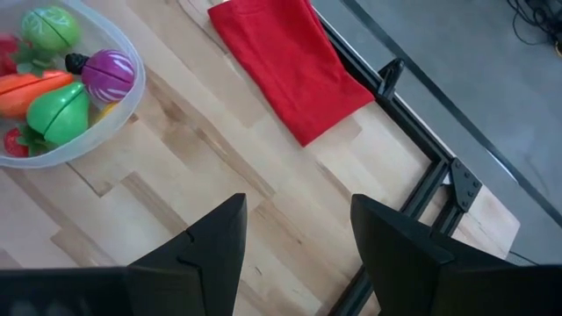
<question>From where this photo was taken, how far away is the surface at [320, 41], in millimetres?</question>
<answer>Around 401 millimetres</answer>
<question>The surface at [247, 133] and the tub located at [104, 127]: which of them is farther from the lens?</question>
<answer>The surface at [247, 133]</answer>
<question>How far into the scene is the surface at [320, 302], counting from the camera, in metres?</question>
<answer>Around 0.336 metres</answer>
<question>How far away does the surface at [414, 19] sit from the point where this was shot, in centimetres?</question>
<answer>Around 185.4 centimetres</answer>
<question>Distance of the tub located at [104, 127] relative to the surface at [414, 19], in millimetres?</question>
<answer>Around 2083 millimetres</answer>
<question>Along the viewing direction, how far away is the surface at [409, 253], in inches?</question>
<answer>Around 2.7 inches</answer>
